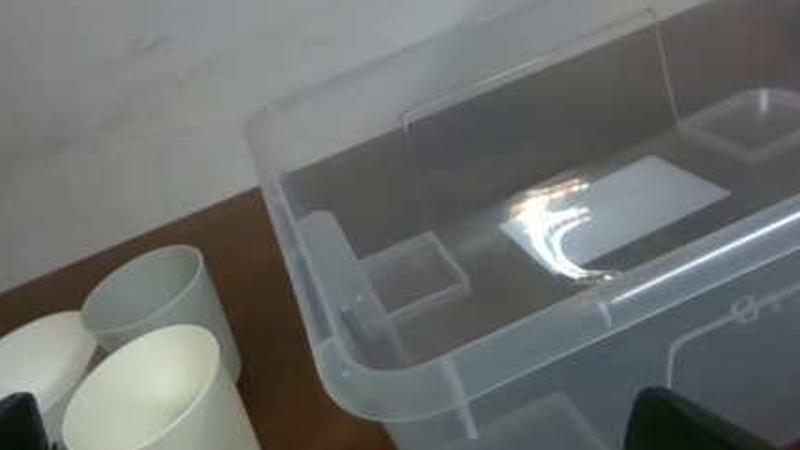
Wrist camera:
The gripper's remaining advance to be level with the container at (x=606, y=196) is 30.1 cm.
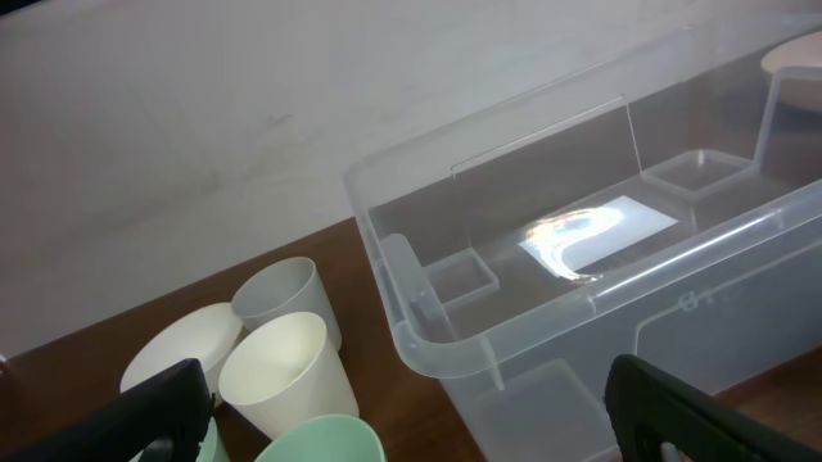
The gripper's remaining advance to be level with the container at (x=588, y=223) is 30.3 cm.
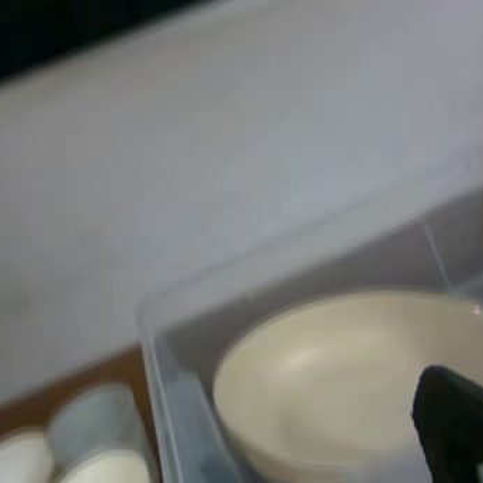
The gripper's remaining advance to be level with the beige bowl at (x=318, y=376) is 22.1 cm.
